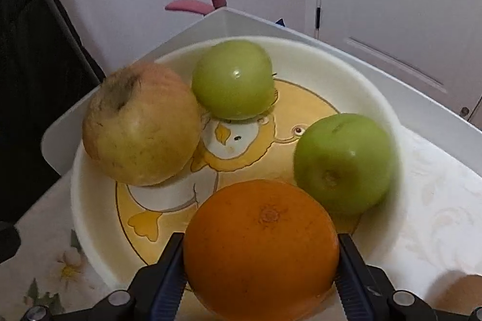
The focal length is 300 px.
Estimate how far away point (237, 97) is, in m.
0.172
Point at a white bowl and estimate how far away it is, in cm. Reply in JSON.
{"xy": [302, 65], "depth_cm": 20.6}
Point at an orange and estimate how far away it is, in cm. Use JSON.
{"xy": [259, 246], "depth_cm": 8.9}
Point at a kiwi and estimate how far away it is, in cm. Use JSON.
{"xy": [471, 292], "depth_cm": 10.7}
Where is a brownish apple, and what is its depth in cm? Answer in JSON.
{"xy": [143, 120], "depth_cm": 13.3}
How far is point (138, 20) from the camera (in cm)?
62.5
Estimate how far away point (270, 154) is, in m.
0.188
